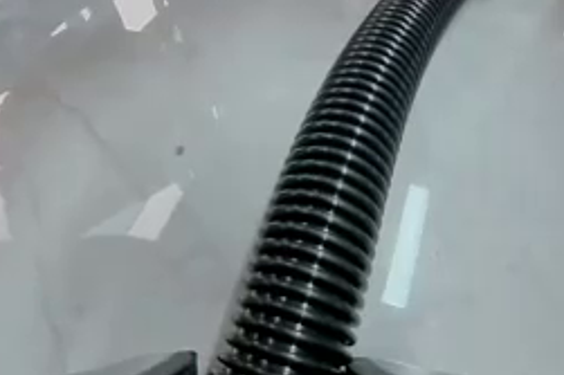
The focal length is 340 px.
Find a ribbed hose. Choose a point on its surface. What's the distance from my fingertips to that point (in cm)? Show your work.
Where the fingertips would meet: at (251, 358), depth ≈ 10.7 cm
Ribbed hose: at (338, 174), depth ≈ 10.0 cm
Forward = object depth − fingertip depth = 10.0 − 10.7 = -0.7 cm
Right of the fingertips ≈ 2.6 cm
Down from the fingertips ≈ -6.0 cm
Distance = √(forward² + right² + down²) = √((-0.7)² + 2.6² + (-6.0)²) = 6.6 cm
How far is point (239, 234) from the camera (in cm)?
13.6
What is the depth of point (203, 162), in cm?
15.4
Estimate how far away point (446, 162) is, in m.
0.146
